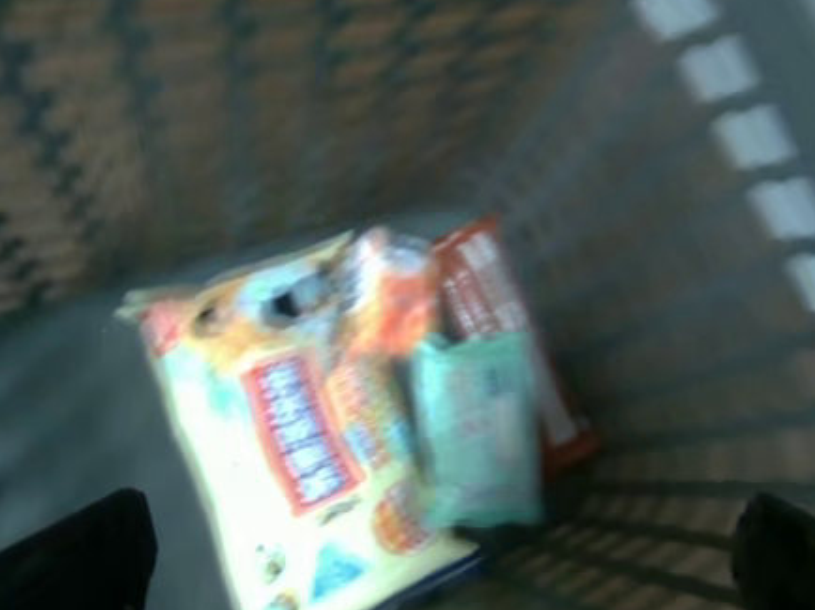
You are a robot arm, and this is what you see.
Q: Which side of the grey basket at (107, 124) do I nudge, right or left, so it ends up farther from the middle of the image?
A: right
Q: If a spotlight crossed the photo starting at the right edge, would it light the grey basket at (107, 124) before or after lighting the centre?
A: after
